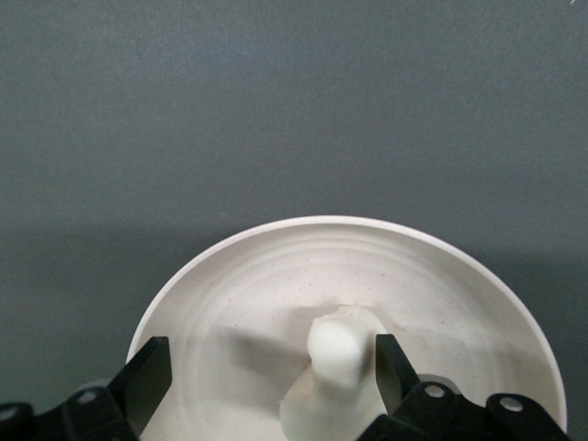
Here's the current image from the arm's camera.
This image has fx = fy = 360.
Prompt: Could you work out how far sideways the hand has to go to line up with the plate at (235, 312), in cm? Digits only. Use signs: + is right.
Response: -2.0

Prompt: By how much should the gripper move forward to bring its tips level with the plate at (235, 312), in cm? Digits only.
Response: 1.6

